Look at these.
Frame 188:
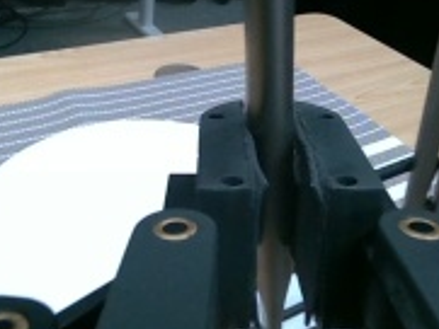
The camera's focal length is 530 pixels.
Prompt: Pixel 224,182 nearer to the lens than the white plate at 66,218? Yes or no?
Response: yes

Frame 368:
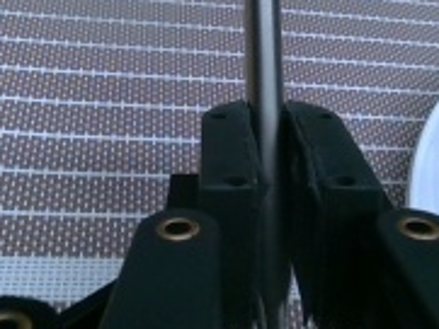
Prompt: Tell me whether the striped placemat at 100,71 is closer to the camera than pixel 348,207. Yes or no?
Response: no

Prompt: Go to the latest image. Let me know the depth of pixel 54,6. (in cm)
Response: 18.3 cm

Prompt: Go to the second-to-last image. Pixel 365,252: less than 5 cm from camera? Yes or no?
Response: no

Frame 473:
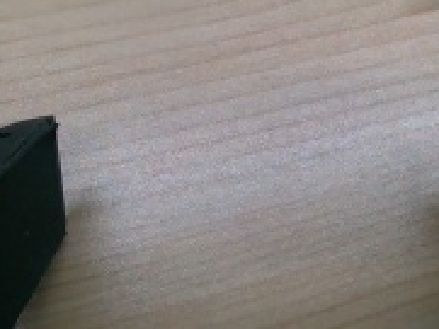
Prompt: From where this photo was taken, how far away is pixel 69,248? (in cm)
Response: 10.3 cm

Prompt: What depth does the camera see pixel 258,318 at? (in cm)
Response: 9.7 cm

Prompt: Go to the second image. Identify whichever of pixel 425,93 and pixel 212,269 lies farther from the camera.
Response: pixel 425,93

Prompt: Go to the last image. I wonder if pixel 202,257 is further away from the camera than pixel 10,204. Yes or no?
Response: yes

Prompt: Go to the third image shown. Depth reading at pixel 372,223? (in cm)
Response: 10.5 cm

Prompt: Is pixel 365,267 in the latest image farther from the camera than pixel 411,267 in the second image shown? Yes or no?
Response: yes

